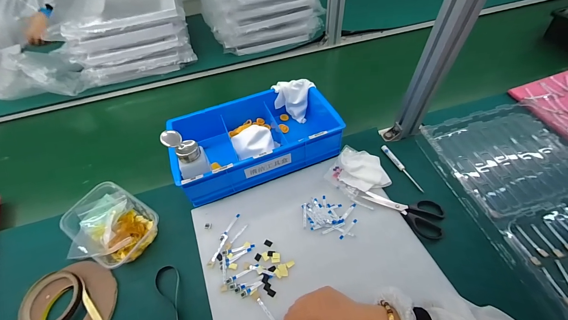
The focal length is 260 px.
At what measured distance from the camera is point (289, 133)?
65.9 cm

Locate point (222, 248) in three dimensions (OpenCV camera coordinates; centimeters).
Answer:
(-11.4, 16.4, 48.1)

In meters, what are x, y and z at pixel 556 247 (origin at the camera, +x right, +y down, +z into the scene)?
(0.466, 0.149, 0.443)

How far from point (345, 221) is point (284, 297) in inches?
6.80

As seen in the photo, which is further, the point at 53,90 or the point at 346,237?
the point at 53,90

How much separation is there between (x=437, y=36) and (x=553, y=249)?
0.41m

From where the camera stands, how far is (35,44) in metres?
1.04

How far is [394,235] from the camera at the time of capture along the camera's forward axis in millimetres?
471

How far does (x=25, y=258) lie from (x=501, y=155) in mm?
1048

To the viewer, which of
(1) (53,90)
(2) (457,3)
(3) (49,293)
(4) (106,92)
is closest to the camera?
(2) (457,3)

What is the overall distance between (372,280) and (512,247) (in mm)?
249

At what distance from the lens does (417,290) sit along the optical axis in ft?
1.31

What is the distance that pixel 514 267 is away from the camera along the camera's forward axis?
0.43m

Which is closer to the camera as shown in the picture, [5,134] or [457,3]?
[457,3]

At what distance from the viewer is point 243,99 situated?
633 millimetres

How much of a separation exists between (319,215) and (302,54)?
24.84 inches

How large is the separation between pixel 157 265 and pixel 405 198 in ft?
1.60

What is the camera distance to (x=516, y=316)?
1.388 ft

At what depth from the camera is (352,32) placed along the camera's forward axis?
0.90 m

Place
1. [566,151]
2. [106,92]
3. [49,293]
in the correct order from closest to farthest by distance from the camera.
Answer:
[49,293] < [566,151] < [106,92]

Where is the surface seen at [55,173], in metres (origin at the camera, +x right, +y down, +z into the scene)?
(-0.743, 0.044, 0.840)

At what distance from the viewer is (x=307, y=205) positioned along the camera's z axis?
0.52 m
